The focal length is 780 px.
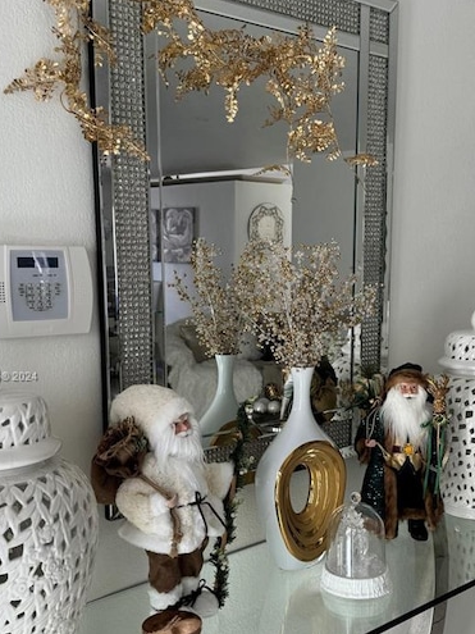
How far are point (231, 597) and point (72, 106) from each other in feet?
2.82

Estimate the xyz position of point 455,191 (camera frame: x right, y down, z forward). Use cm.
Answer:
(57, -32, 203)

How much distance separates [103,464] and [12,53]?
2.09 ft

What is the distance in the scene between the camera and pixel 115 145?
4.22 ft

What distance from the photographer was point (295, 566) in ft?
4.67

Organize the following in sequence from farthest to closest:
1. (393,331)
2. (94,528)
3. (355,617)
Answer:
(393,331)
(355,617)
(94,528)

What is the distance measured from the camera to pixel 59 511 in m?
0.98

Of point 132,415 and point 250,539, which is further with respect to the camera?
point 250,539

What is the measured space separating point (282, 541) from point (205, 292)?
1.57ft

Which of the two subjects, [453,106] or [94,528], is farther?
[453,106]

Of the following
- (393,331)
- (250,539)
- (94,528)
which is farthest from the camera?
(393,331)

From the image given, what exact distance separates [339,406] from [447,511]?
1.09 ft

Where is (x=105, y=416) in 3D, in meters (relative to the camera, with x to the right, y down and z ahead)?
(-0.23, 0.17, 1.35)

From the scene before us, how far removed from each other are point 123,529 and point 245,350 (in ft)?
1.52

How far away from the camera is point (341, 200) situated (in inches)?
66.9

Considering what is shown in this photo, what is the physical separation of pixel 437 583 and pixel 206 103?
0.98m

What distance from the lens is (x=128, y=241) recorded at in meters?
1.34

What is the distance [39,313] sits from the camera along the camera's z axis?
1.25 metres

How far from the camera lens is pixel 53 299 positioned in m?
1.26

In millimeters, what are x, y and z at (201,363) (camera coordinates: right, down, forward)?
(-66, 88, 1461)

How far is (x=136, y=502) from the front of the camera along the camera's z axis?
1.12 m

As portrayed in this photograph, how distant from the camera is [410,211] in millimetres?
1907

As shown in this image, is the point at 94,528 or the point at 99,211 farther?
the point at 99,211
